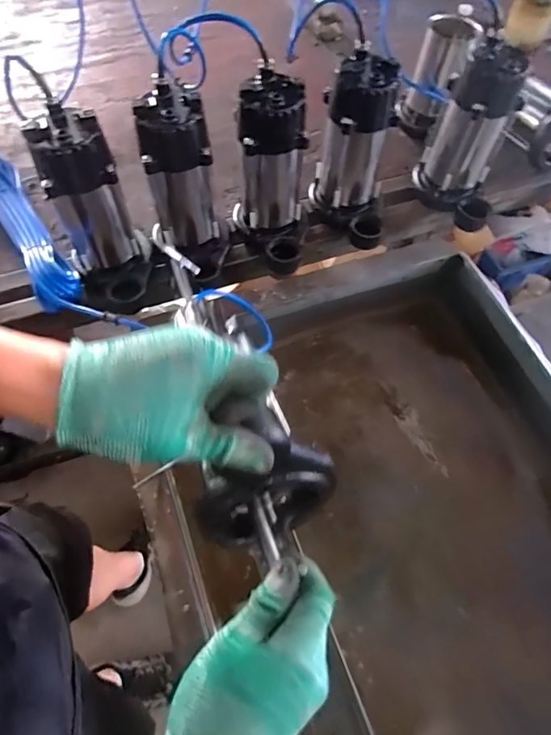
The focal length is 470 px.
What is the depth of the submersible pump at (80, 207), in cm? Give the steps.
Edge pixels: (48, 102), (135, 312)
Actual span ≈ 31.3 cm
Span in the image = √((135 − 48)² + (312 − 102)²) = 227 px
Depth = focal length × actual span ÷ span in the image = 470 × 31.3 ÷ 227 = 64.8 cm
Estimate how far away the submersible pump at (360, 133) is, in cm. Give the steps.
Edge pixels: (365, 43), (341, 229)
Actual span ≈ 27.9 cm
Span in the image = √((365 − 341)² + (229 − 43)²) = 188 px
Depth = focal length × actual span ÷ span in the image = 470 × 27.9 ÷ 188 = 69.8 cm
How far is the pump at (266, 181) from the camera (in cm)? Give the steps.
Edge pixels: (271, 65), (264, 265)
Actual span ≈ 28.8 cm
Span in the image = √((271 − 264)² + (265 − 65)²) = 200 px
Depth = focal length × actual span ÷ span in the image = 470 × 28.8 ÷ 200 = 67.7 cm
